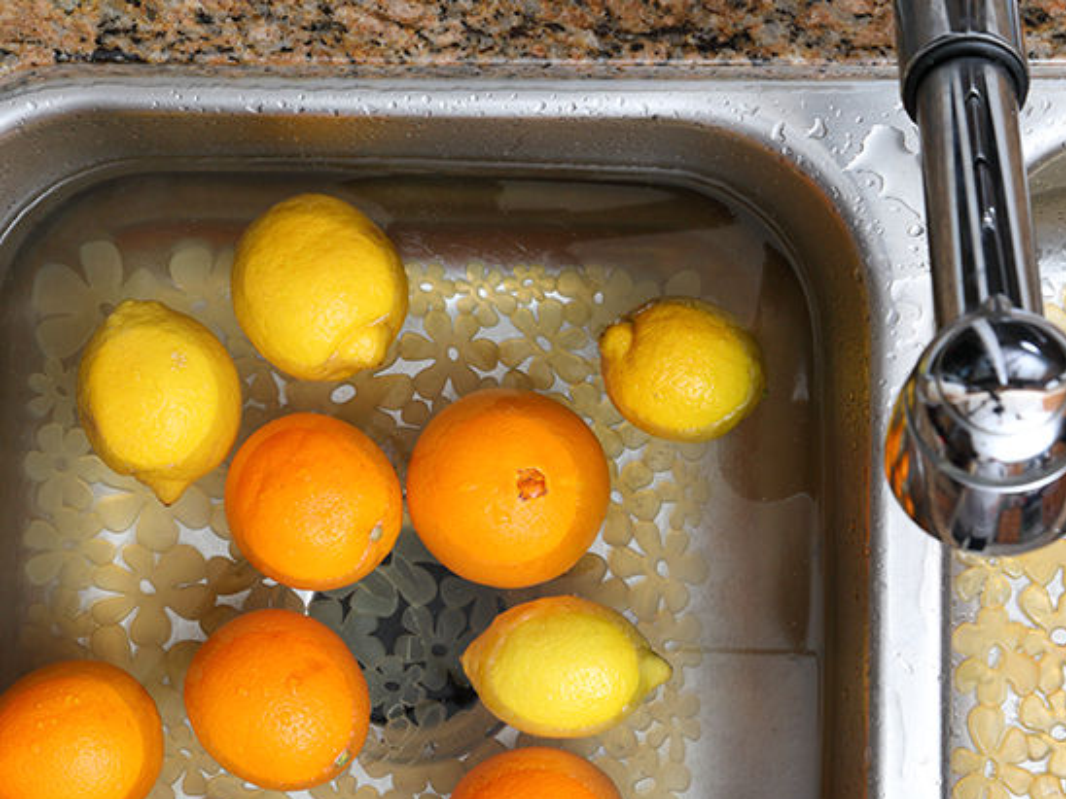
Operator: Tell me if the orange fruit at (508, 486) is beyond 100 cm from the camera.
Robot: No.
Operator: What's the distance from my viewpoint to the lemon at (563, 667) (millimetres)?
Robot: About 691 mm.
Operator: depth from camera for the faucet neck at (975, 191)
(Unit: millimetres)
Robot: About 528 mm.
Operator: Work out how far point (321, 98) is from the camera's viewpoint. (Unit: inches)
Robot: About 27.0 in.
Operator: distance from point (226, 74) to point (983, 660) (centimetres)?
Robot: About 38.5 cm.
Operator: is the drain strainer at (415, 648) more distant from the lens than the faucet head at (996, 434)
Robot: Yes.
